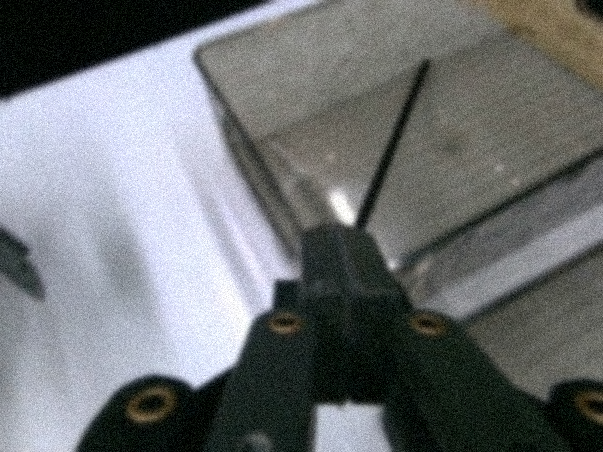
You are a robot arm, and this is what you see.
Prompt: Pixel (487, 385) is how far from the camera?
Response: 56 millimetres

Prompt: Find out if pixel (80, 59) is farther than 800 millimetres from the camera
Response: nope

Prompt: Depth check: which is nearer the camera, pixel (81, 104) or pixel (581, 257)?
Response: pixel (581, 257)

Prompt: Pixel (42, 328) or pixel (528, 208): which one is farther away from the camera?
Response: pixel (42, 328)

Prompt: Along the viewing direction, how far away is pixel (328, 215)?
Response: 245 millimetres

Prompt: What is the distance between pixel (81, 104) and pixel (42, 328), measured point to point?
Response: 184 millimetres

